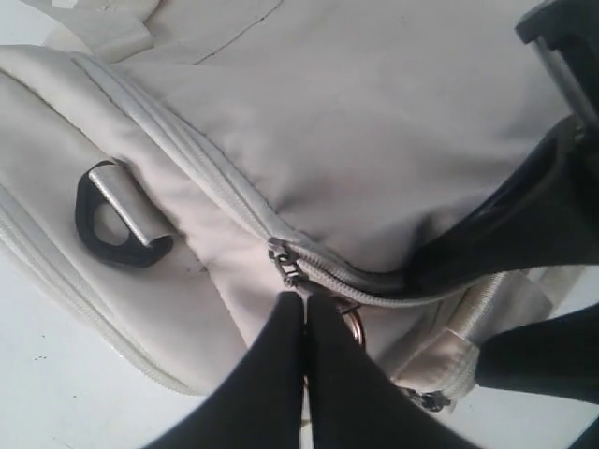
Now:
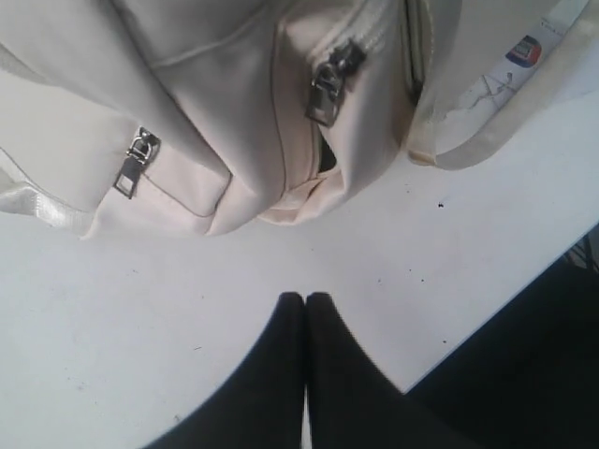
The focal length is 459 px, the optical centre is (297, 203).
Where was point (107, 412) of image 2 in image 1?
out of view
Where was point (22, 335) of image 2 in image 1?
out of view
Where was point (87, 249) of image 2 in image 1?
hidden
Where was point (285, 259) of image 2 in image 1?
hidden
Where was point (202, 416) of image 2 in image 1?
on the gripper
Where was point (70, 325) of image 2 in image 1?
out of view
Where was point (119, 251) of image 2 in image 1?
hidden
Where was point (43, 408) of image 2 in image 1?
out of view
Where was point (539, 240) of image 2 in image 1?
out of view
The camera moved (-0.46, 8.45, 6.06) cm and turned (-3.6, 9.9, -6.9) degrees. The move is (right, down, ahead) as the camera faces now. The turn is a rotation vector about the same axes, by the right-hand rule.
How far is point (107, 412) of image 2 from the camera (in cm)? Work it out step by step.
In image 1: out of view, so can't triangulate
Estimated depth ≈ 26.3 cm
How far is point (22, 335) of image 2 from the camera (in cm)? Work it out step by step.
In image 1: out of view, so can't triangulate
Estimated depth ≈ 26.8 cm
